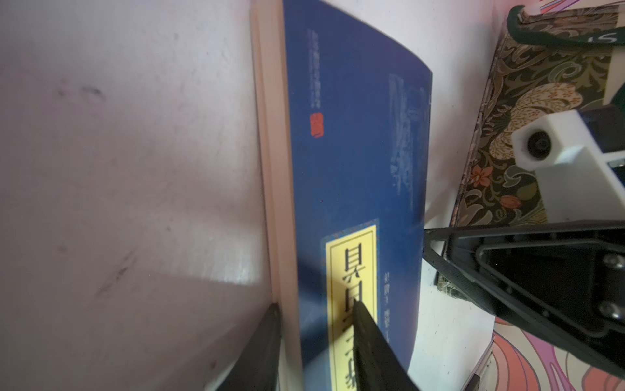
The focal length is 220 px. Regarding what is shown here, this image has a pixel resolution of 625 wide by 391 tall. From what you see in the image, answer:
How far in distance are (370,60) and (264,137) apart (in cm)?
5.7

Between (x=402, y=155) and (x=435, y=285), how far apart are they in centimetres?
16.9

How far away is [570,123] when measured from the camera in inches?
5.88

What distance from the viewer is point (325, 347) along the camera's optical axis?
0.099 meters

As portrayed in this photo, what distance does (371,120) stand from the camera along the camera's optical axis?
99mm

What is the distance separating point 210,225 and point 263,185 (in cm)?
2.3

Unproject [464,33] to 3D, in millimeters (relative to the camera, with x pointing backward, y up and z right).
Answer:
(-195, 133, 135)

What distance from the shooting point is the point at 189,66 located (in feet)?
0.206

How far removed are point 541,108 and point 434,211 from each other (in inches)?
6.09

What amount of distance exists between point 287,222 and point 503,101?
0.987 feet

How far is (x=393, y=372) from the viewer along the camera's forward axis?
60 millimetres

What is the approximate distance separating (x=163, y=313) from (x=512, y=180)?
291mm

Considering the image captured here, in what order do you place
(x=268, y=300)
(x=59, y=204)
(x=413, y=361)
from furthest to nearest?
1. (x=413, y=361)
2. (x=268, y=300)
3. (x=59, y=204)

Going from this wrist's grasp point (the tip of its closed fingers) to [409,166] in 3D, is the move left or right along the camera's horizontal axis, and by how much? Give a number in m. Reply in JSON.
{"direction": "right", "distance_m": 0.058}

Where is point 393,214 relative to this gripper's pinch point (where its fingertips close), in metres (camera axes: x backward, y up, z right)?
(-0.032, 0.038, 0.046)

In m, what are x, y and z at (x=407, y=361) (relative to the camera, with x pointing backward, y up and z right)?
(-0.173, -0.126, 0.074)

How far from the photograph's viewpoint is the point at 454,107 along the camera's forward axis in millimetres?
203

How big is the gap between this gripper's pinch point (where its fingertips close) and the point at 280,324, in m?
0.014

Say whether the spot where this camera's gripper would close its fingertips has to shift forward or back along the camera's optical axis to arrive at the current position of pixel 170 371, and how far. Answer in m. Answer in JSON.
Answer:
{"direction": "back", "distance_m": 0.023}

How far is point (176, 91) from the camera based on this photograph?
0.062 metres

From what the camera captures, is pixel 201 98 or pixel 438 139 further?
pixel 438 139

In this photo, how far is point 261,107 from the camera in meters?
0.075

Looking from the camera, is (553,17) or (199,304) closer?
(199,304)

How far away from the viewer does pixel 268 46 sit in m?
0.071

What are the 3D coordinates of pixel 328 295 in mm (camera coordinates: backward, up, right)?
(-100, -44, 7)

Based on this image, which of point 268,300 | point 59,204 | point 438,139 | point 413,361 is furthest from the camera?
point 413,361
